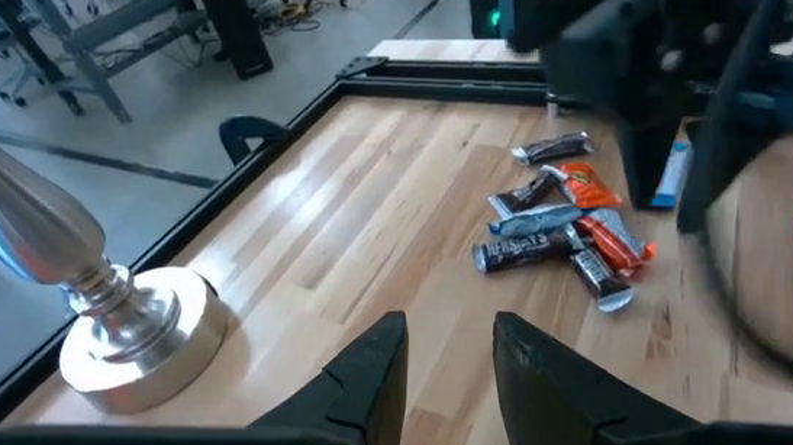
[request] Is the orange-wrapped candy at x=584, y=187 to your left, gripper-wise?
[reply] No.
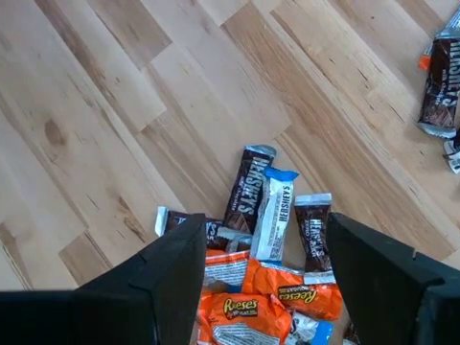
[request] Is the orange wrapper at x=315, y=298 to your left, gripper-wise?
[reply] No.
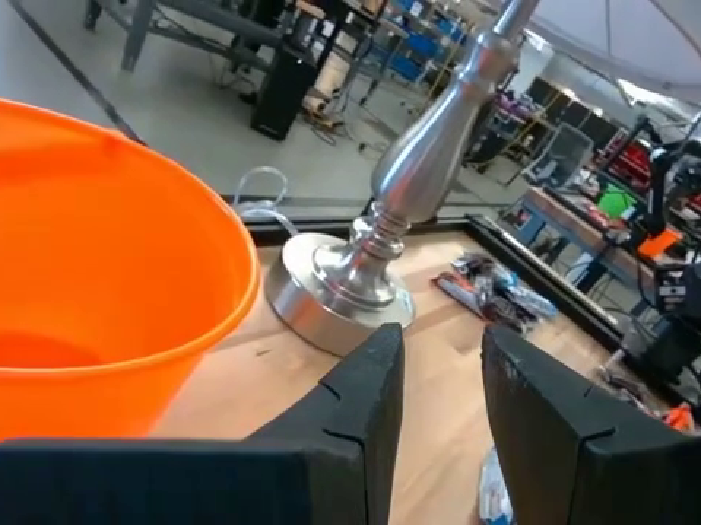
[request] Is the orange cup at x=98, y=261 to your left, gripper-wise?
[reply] Yes.
